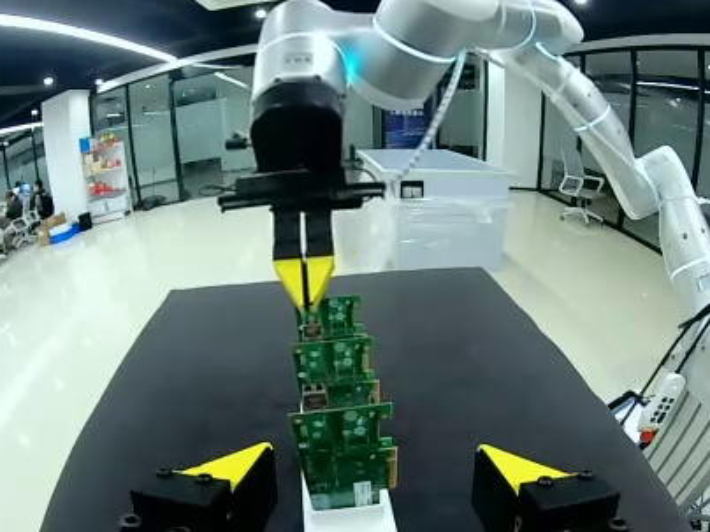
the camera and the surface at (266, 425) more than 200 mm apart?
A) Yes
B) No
A)
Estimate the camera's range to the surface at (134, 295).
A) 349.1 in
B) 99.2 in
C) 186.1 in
B)
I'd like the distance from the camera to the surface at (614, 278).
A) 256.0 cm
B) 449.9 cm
A)
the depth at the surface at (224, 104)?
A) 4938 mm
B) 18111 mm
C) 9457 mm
A)
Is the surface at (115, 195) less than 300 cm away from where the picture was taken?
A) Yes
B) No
B)
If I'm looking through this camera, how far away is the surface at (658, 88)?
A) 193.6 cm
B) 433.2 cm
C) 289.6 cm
C)
